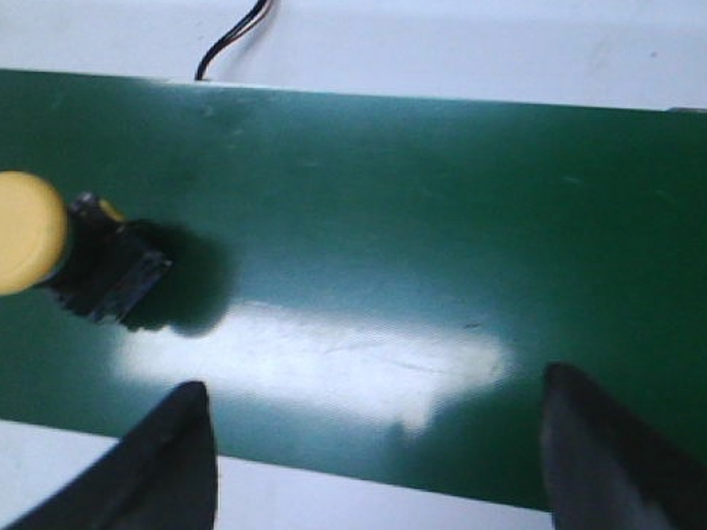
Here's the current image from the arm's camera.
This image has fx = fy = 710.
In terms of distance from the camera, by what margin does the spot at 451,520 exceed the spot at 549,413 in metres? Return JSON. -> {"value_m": 0.20}
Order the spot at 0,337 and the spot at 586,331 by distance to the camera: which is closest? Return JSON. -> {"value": "spot at 586,331"}
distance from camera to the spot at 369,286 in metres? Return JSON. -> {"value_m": 0.26}
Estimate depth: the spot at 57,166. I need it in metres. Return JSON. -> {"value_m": 0.30}
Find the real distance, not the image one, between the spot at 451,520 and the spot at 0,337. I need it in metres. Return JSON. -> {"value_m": 0.20}
